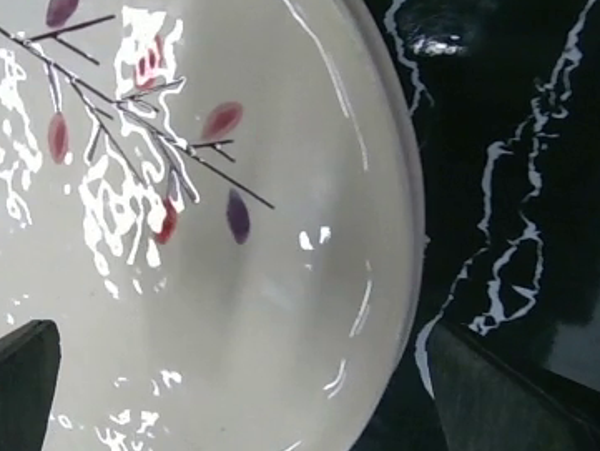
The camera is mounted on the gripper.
What's the straight distance from the black marbled table at 592,95 over to the surface at 555,238? A rough figure will do.
=> 34 mm
Which has more distance from the camera: the pink-and-cream plate at 112,178 or the surface at 311,102?
=> the pink-and-cream plate at 112,178
need distance the pink-and-cream plate at 112,178 to the surface at 547,160
A rough figure will do.
=> 113 mm
Less than 120 mm from the camera: is that where the black marbled table at 592,95 is? Reply YES or NO.
=> NO
Find the depth of the surface at 547,160. A rough figure will do.
=> 155 mm
how far away is the surface at 512,90 from the camera in this shot
A rough figure will do.
=> 152 mm
Estimate the distance from the camera to the surface at 555,238. A rough figure will do.
=> 160 mm
Find the distance between the surface at 103,333 and the camera. A rough figure will do.
=> 201 mm
